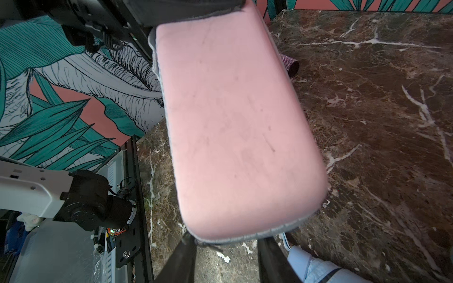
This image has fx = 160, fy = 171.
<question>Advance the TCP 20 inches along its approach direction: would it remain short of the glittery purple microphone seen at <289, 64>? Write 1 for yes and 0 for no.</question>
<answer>0</answer>
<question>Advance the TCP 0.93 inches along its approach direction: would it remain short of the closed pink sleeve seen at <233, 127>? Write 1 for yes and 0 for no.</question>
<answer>0</answer>
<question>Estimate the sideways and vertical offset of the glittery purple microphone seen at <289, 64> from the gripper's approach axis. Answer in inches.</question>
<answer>Move 5.8 inches right and 3.1 inches up.</answer>
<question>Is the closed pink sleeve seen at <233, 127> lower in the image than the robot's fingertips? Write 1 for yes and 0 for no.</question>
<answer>0.</answer>
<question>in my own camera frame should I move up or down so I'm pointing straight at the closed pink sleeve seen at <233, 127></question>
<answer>Should be up.</answer>
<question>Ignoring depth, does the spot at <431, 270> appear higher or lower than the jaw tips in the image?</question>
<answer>The spot at <431, 270> is lower in the image.</answer>
